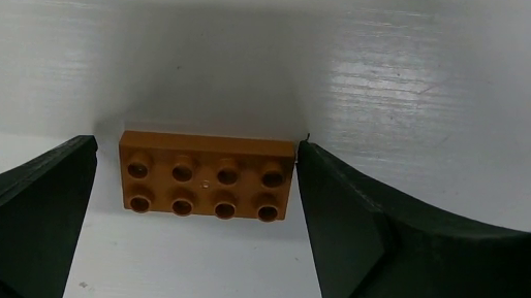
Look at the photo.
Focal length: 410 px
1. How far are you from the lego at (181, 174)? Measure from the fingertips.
approximately 1.1 cm
